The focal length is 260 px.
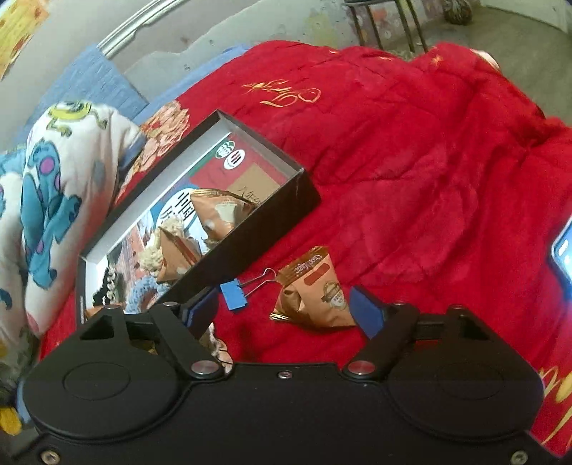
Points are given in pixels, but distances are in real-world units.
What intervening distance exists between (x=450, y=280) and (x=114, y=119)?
660 millimetres

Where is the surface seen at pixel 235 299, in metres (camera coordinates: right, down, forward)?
(-0.039, 0.059, 0.202)

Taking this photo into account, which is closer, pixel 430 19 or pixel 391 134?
pixel 391 134

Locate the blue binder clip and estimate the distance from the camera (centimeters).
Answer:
[233, 295], 20.5 centimeters

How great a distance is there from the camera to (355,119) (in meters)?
0.23

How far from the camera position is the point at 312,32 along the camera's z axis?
3.475ft

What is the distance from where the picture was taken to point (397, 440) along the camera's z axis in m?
0.03

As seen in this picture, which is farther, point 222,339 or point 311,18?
point 311,18

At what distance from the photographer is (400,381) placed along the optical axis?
4.8 cm

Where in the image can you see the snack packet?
(314, 293)

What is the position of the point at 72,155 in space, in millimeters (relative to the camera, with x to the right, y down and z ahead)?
(-377, -124, 350)

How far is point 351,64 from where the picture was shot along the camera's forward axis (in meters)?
0.34

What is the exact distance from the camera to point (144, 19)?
716mm

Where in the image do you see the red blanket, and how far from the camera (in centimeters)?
[411,171], 19.2 centimeters

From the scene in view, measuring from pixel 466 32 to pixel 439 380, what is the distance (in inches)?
80.64

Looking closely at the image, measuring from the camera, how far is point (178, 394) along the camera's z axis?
4.5cm

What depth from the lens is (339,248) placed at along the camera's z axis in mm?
191

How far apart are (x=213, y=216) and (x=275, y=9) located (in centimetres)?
120.1

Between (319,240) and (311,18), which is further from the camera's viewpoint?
(311,18)

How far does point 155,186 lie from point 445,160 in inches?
13.92
